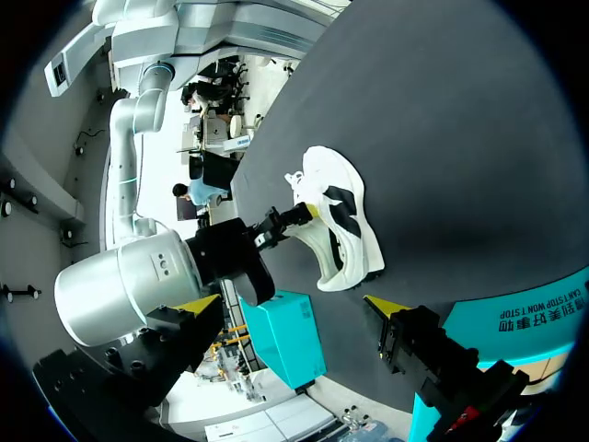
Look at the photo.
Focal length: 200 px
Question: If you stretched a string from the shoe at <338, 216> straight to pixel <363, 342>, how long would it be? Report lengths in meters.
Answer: Approx. 0.309 meters.

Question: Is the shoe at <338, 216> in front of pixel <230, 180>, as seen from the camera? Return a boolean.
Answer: True

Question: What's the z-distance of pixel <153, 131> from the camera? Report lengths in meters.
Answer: Approx. 0.422 meters.

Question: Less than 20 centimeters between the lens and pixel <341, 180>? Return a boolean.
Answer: False

